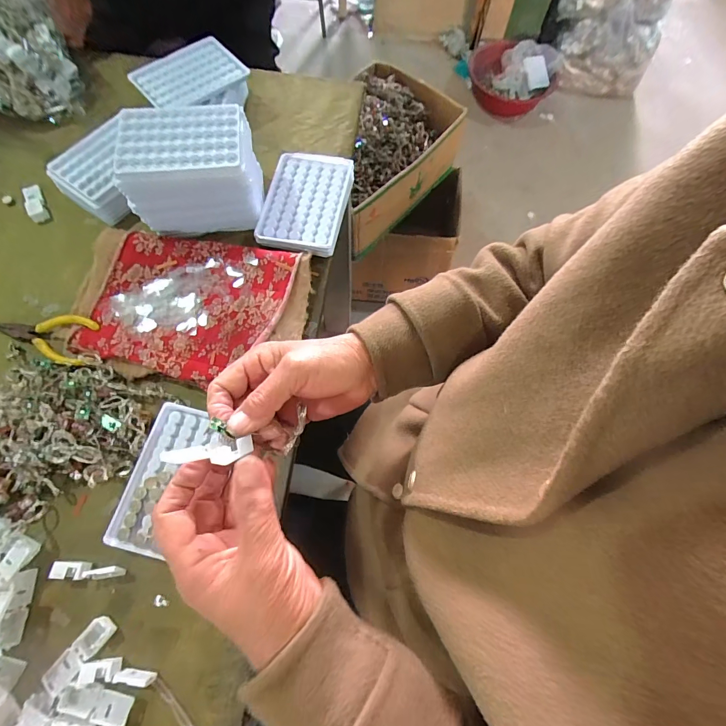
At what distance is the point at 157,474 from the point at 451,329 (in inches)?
11.50

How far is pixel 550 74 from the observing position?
4.681ft

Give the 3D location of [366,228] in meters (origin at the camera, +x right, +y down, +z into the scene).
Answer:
(0.008, -0.299, 0.818)

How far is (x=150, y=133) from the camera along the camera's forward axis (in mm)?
369

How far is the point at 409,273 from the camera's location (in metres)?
1.024

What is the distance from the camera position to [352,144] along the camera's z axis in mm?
513

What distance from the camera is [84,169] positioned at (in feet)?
1.434

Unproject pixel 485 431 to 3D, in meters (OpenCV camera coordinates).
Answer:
(0.073, 0.041, 0.220)

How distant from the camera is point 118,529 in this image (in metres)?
0.320

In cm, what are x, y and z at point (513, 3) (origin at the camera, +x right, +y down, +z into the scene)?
(53.8, -128.8, 132.1)

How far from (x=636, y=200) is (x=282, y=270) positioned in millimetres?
324

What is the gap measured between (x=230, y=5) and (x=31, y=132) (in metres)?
0.561

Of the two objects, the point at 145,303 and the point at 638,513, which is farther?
the point at 145,303

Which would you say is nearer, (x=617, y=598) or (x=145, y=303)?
(x=617, y=598)

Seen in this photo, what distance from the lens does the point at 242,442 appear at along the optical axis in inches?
9.48

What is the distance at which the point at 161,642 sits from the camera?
307mm

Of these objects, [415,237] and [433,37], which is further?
[433,37]

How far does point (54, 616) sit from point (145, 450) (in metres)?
0.149

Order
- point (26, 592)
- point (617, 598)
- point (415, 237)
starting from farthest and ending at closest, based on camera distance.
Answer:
point (415, 237) → point (26, 592) → point (617, 598)

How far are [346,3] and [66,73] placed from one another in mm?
1729

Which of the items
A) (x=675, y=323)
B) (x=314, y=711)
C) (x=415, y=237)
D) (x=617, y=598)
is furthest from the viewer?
(x=415, y=237)

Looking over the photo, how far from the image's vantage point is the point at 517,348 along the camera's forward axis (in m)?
0.215

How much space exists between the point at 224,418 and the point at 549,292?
0.218 meters
